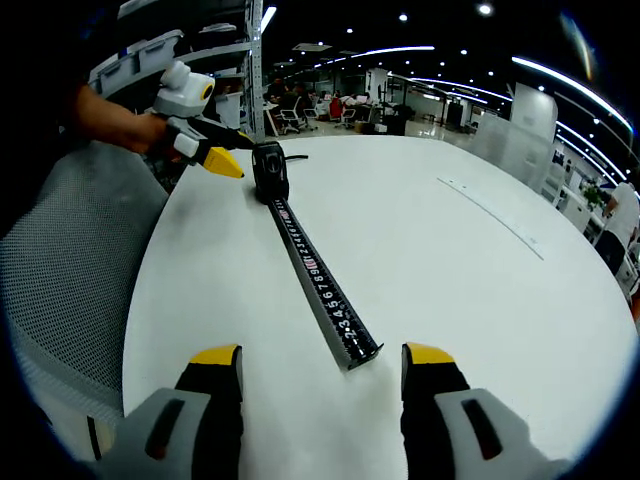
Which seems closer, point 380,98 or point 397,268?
point 397,268

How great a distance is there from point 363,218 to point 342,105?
539.3cm

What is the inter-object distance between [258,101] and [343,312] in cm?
113.1

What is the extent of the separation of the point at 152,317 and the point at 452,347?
0.283 meters

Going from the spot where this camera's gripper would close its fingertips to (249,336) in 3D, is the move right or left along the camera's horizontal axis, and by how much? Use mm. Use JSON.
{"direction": "left", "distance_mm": 64}

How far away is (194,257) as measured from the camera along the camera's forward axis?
8.60 inches

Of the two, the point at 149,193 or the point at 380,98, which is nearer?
the point at 149,193

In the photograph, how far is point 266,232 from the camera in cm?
25.6

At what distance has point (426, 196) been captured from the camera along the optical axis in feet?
1.144

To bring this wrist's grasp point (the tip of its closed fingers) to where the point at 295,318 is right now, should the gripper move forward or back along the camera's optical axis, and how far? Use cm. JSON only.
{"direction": "forward", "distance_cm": 4.4}

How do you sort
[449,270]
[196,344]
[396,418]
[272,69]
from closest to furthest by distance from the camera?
[396,418] < [196,344] < [449,270] < [272,69]

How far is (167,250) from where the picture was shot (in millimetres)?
226

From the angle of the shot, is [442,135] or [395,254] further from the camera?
[442,135]

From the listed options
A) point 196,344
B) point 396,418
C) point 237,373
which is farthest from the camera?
point 196,344

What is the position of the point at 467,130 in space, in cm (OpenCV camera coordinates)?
(411.9, -335.5, 435.0)

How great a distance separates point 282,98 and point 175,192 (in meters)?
4.427

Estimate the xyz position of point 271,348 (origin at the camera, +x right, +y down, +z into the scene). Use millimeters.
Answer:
(-41, 78, 147)

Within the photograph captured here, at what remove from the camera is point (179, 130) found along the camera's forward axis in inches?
6.79

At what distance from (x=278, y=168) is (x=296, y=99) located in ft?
14.843

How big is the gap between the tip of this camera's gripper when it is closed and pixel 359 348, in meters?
0.024

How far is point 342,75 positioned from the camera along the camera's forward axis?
4.688m

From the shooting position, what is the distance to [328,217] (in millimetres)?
284

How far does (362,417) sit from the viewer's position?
10.7 centimetres

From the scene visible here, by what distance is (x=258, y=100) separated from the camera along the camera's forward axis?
2.833 feet

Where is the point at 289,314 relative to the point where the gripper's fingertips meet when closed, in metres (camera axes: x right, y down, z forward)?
(-0.033, -0.005, 0.046)

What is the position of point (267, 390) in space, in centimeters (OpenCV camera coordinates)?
(-4.0, 10.1, 12.1)

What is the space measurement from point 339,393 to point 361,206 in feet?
0.826
